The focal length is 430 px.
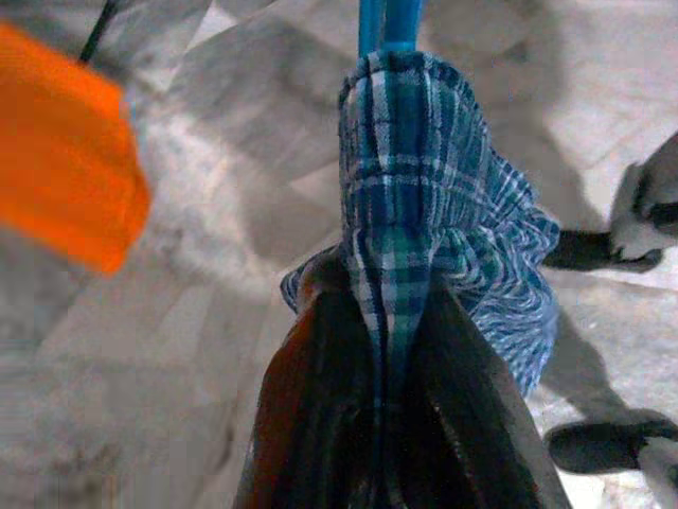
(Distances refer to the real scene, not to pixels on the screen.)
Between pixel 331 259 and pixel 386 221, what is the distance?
0.016 m

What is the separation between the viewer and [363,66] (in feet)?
0.245

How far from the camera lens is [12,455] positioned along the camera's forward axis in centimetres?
88.6

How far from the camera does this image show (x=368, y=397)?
0.200 feet

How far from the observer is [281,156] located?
0.887m

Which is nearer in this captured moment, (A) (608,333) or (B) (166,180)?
(A) (608,333)

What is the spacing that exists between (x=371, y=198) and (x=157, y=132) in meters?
1.033

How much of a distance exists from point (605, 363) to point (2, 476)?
3.819 ft

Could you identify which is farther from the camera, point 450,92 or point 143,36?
point 143,36

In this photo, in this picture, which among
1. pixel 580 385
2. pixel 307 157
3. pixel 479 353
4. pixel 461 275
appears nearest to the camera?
pixel 479 353

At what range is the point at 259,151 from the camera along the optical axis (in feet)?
2.960

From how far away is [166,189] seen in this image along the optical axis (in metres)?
0.933

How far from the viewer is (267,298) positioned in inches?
32.15

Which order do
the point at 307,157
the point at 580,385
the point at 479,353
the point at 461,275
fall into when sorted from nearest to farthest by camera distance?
the point at 479,353
the point at 461,275
the point at 580,385
the point at 307,157

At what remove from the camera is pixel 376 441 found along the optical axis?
65 millimetres

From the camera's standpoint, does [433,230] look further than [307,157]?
No

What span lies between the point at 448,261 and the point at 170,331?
86.4 centimetres

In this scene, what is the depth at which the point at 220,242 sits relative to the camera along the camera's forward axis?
0.872 meters

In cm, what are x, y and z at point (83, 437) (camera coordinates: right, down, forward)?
(-52.2, 37.2, 85.5)

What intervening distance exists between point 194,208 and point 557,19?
0.834 m

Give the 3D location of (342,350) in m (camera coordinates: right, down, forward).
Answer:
(0.000, 0.014, 0.062)

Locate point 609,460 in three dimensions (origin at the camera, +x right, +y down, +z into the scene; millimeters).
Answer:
(383, 298, 610)

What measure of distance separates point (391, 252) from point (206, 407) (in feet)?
2.715
